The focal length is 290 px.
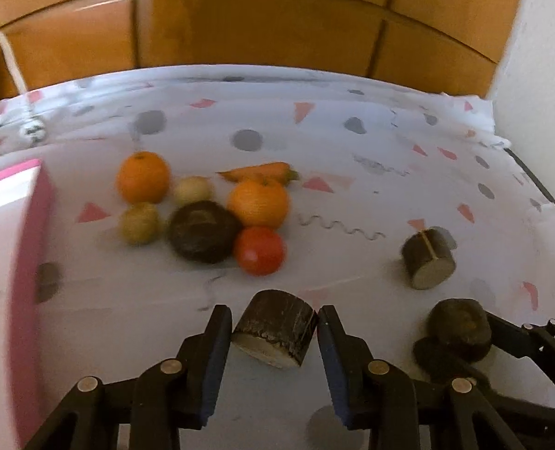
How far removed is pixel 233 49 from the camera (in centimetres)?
35.9

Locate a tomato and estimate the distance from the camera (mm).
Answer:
(258, 251), 155 mm

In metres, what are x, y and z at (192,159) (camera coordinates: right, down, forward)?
(-0.074, -0.058, 0.236)

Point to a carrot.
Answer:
(258, 171)

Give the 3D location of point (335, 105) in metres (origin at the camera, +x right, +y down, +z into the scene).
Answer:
(0.068, -0.140, 0.306)

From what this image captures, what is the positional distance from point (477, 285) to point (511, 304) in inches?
1.76

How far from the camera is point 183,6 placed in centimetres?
28.9

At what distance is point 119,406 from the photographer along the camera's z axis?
0.194ft

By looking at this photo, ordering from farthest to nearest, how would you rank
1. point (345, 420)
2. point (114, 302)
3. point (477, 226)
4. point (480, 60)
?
point (480, 60), point (477, 226), point (114, 302), point (345, 420)

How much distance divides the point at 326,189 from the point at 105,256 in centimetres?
17.6

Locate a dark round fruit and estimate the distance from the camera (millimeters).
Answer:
(201, 229), 157 millimeters

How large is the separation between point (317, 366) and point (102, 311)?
118 millimetres

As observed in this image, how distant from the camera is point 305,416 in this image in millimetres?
110

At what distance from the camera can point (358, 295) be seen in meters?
0.166

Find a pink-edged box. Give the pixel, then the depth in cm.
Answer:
(32, 239), 13.1 cm

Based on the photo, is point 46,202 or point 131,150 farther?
point 131,150

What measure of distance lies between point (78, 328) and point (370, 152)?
30.4cm

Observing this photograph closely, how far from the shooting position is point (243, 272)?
0.541 feet

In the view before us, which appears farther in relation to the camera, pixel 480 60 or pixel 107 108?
pixel 480 60

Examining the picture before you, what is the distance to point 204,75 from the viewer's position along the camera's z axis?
0.352m

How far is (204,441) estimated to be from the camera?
0.094 meters
